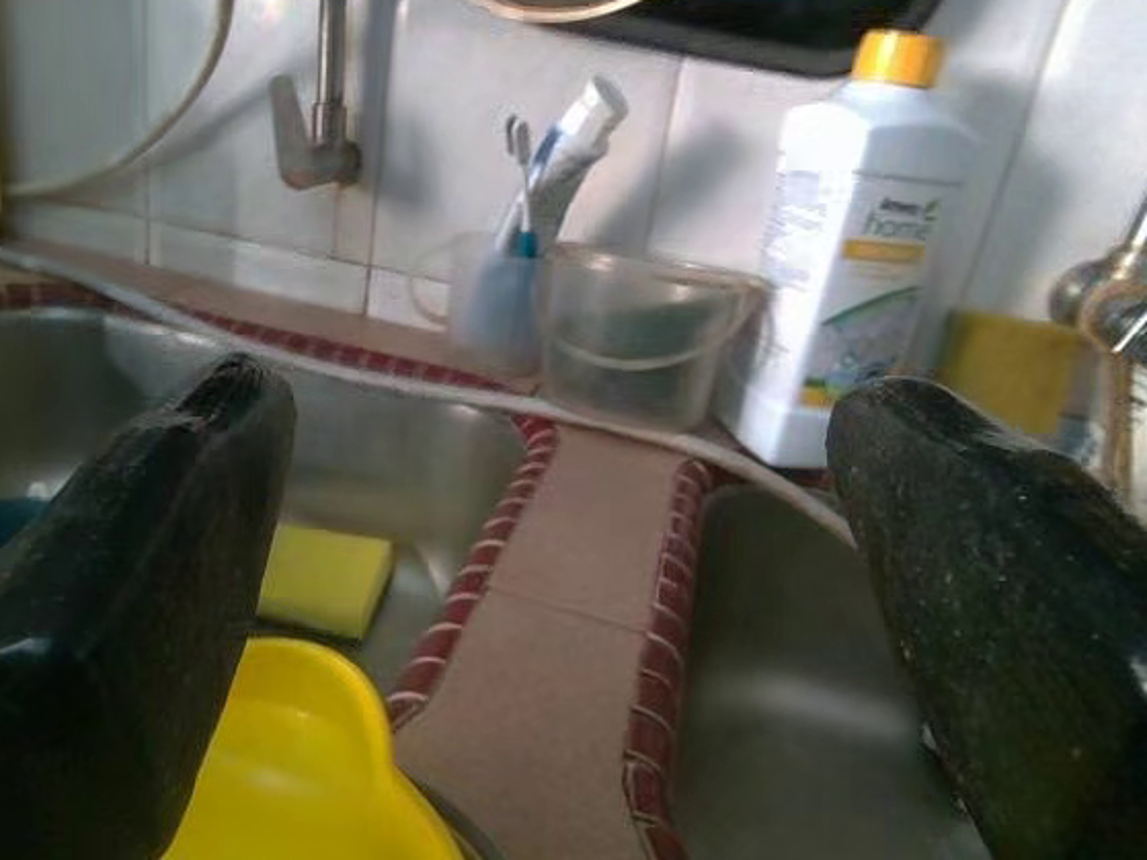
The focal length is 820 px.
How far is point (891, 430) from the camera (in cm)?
8.9
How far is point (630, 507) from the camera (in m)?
0.396
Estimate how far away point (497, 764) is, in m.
0.239
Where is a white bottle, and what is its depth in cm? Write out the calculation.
Pixel: (875, 161)
Edge pixels: (796, 466), (904, 34)
Size in pixels = sqrt((904 - 796)**2 + (466 - 34)**2) = 445 px
Physical size ~ 22.7 cm
Distance = focal length * physical size / size in pixels = 820 * 22.7 / 445 = 41.8 cm
